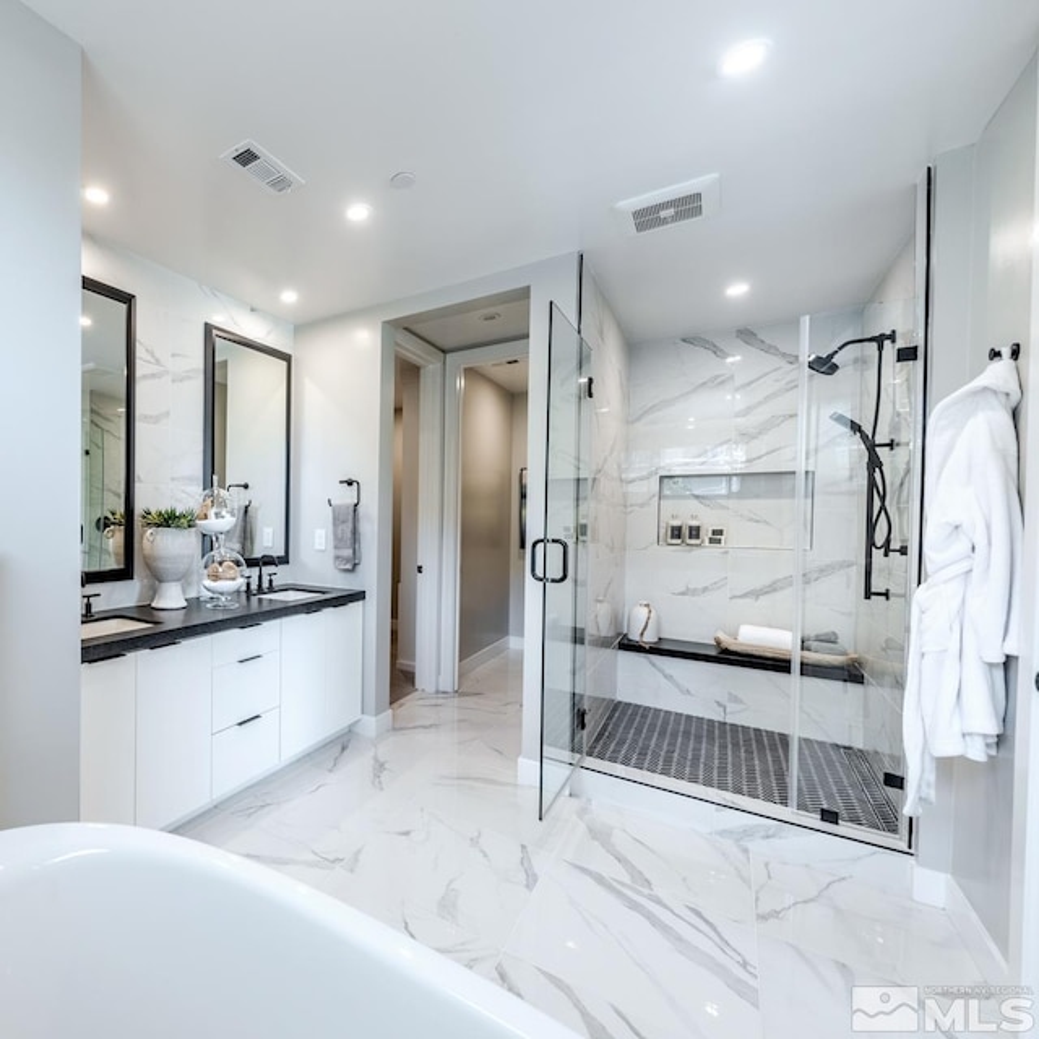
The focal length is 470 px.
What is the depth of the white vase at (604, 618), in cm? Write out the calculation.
Opposite edges: (604, 599), (604, 637)
True span: about 24.4 cm
Span in pixels = 637 - 599 = 38 px
Distance = focal length * true span / span in pixels = 470 * 24.4 / 38 = 301.8 cm
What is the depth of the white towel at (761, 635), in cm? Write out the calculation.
Opposite edges: (737, 631), (792, 641)
True span: about 36.2 cm
Span in pixels = sqrt((792 - 737)^2 + (641 - 631)^2) = 56 px
Distance = focal length * true span / span in pixels = 470 * 36.2 / 56 = 303.8 cm
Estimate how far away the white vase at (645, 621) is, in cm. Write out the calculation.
Opposite edges: (643, 602), (643, 645)
True span: about 30.9 cm
Span in pixels = 645 - 602 = 43 px
Distance = focal length * true span / span in pixels = 470 * 30.9 / 43 = 337.7 cm
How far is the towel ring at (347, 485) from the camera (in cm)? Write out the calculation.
Opposite edges: (327, 500), (360, 500)
True span: about 20.3 cm
Span in pixels = 360 - 327 = 33 px
Distance = focal length * true span / span in pixels = 470 * 20.3 / 33 = 289.1 cm
